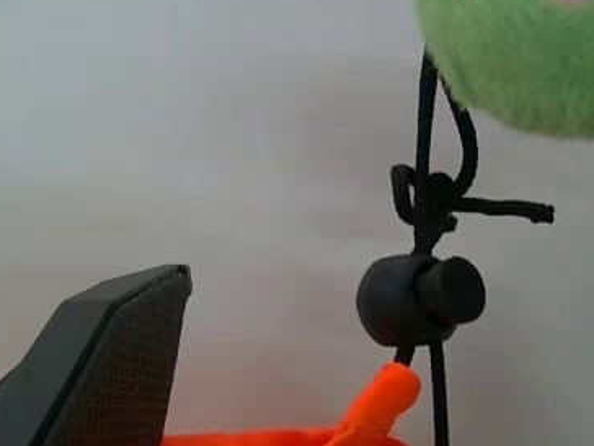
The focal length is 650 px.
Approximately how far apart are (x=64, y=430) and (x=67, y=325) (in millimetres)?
15

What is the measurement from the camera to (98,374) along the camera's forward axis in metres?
0.07

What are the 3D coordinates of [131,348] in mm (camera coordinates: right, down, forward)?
(-20, 15, 79)

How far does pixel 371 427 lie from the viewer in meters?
0.09

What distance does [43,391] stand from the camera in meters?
0.06

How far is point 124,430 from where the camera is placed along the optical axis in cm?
7.6

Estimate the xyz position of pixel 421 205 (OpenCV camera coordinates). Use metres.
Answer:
(0.023, -0.003, 0.119)

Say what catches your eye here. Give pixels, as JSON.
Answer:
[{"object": "black cord lock", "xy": [420, 299]}]

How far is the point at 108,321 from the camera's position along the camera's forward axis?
0.250 feet

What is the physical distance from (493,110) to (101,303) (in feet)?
0.21

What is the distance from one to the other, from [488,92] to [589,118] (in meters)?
0.02

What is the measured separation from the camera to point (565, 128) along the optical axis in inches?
3.61

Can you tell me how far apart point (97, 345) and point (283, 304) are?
6.0 cm

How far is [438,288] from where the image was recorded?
0.324 feet

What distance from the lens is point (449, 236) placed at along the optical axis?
136 millimetres
